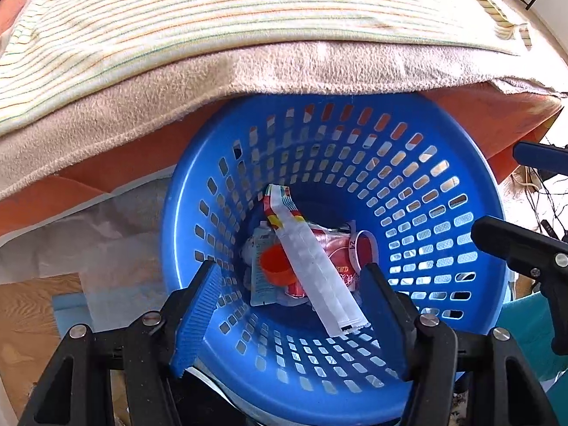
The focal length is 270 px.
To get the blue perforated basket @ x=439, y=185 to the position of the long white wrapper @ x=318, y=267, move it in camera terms 11.5cm left, 7.9cm down and 2.4cm forward.
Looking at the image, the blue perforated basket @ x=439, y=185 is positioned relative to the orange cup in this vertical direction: up.
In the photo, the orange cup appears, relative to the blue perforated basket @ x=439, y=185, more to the left.
